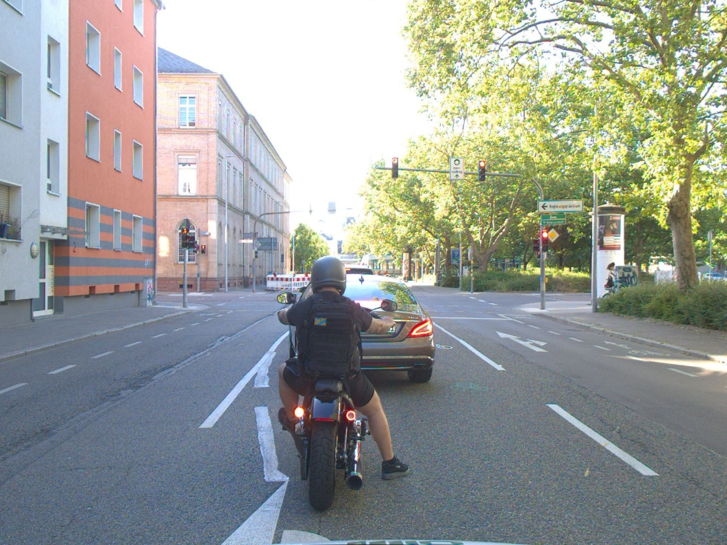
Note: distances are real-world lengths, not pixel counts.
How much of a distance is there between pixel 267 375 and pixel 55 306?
13.5 m

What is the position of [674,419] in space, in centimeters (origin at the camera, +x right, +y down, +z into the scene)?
(334, 151, 787)

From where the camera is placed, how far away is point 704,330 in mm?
18335

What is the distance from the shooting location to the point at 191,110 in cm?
4858

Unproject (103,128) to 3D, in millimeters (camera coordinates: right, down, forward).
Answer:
(-8780, -4622, 24787)

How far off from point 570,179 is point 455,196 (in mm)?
8793

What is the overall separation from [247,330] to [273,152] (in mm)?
60391

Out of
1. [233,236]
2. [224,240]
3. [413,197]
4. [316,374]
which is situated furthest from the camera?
[413,197]

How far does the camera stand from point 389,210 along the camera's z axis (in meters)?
77.4

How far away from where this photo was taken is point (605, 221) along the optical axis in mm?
32050

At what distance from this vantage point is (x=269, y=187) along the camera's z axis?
249 feet

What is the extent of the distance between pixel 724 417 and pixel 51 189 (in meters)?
18.9

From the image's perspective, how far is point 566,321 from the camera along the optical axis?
23834 mm

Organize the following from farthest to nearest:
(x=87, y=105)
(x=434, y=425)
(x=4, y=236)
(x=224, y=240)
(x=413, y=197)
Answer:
(x=413, y=197) → (x=224, y=240) → (x=87, y=105) → (x=4, y=236) → (x=434, y=425)

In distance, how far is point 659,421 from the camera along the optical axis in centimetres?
776

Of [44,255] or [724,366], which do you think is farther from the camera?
[44,255]

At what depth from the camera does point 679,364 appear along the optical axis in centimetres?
1280

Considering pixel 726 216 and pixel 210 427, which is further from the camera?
pixel 726 216

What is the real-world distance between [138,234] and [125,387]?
811 inches

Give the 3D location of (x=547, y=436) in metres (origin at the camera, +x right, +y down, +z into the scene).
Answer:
(1.74, 1.48, 6.94)

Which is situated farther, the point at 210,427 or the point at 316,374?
the point at 210,427

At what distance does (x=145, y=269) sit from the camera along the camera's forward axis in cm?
2978

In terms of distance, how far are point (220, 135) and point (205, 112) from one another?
175 cm
